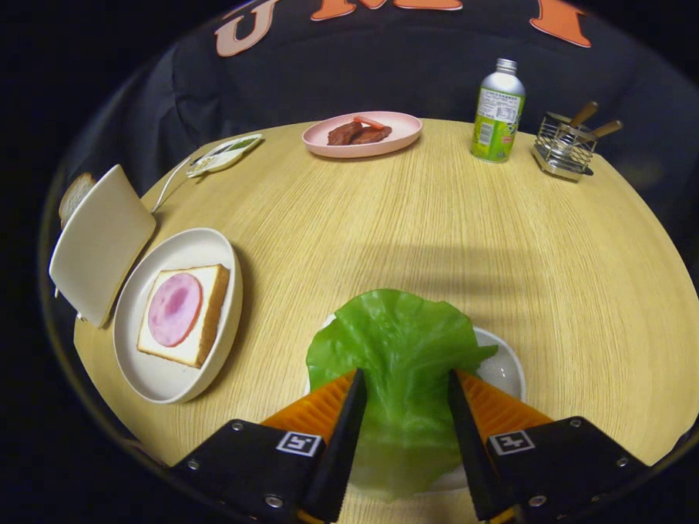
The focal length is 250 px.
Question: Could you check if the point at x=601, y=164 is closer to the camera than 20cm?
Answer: no

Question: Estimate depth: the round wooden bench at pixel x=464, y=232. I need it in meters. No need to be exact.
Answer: 0.22m

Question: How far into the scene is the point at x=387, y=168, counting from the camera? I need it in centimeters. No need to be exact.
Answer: 31cm

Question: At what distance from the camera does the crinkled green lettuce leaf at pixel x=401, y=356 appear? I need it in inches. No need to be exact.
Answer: 5in

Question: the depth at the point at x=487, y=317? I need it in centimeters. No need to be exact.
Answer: 17cm

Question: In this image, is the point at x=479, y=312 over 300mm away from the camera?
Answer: no

